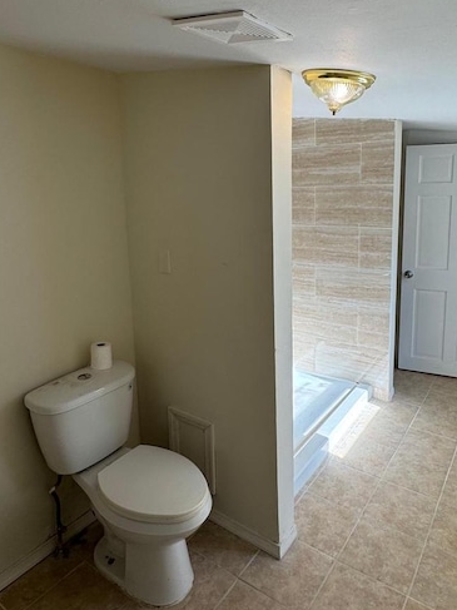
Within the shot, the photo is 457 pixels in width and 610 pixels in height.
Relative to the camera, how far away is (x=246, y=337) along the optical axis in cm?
199

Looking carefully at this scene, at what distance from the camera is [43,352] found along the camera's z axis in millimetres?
2010

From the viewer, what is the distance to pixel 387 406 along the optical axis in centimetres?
336

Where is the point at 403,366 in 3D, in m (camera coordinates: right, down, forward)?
(1.45, 0.49, 3.89)

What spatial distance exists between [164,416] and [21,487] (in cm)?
66

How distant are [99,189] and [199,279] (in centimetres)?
60

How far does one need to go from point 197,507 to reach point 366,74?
5.52 ft

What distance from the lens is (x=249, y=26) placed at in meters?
1.12

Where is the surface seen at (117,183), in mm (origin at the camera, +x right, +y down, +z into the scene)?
(-508, -565, 2157)

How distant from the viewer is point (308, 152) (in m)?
3.24

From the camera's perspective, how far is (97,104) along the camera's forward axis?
1.99 metres

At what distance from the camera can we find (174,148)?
1968mm

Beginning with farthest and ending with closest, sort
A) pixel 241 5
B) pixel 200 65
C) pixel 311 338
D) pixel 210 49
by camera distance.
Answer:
pixel 311 338 → pixel 200 65 → pixel 210 49 → pixel 241 5

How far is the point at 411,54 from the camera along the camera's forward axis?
127 cm

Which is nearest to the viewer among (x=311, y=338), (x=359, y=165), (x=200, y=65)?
(x=200, y=65)

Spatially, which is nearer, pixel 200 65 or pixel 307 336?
pixel 200 65

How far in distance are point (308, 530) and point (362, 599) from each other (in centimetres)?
41

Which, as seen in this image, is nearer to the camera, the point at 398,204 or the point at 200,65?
the point at 200,65

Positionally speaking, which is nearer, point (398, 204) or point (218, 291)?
point (218, 291)

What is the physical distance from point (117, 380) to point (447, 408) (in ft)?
7.74

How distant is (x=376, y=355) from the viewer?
3.37 meters

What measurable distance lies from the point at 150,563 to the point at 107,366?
2.56ft

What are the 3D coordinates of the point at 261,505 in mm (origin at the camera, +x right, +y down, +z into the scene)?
(149, 864, 2162)
